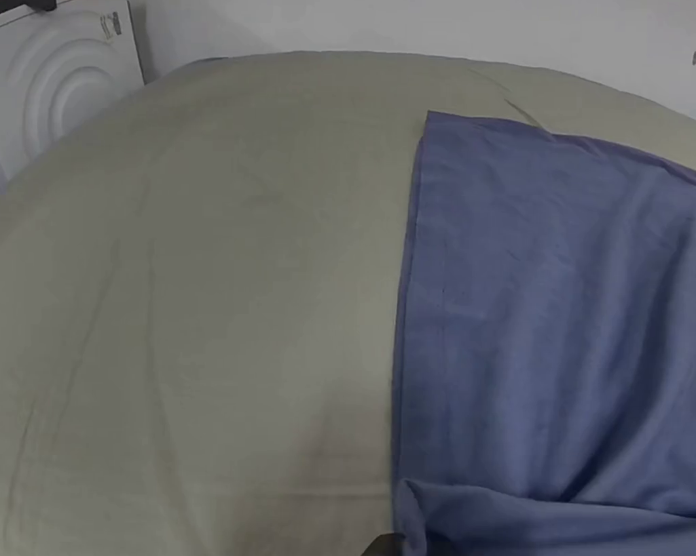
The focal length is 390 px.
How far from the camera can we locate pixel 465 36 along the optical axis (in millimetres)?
895

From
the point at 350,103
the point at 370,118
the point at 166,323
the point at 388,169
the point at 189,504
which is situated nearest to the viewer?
the point at 189,504

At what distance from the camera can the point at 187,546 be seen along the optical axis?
0.389ft

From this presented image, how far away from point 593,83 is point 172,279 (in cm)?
102.7

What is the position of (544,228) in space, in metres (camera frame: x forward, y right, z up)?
(0.247, 0.135, 0.040)

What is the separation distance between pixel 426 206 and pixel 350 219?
56mm

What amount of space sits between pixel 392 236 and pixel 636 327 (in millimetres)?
160

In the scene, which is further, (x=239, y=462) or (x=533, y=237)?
(x=533, y=237)

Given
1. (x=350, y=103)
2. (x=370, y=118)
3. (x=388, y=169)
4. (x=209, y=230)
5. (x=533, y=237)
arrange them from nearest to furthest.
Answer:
(x=533, y=237), (x=209, y=230), (x=388, y=169), (x=370, y=118), (x=350, y=103)

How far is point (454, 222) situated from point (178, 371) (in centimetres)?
19.3

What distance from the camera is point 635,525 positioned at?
9.9 centimetres

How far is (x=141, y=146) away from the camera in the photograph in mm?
448

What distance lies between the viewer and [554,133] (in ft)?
1.328

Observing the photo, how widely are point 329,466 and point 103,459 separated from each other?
0.112m

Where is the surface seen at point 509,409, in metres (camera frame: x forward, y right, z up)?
(0.151, 0.070, -0.056)

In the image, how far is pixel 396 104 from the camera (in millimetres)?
463

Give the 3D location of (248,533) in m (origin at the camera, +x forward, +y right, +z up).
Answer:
(0.122, -0.042, -0.094)

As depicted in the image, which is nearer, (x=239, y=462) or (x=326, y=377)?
(x=239, y=462)

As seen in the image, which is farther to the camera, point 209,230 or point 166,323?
point 209,230

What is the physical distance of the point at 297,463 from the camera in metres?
0.142

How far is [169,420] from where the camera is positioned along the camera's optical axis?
6.36 inches

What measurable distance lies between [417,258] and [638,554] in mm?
193

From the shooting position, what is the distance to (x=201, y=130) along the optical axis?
1.480ft
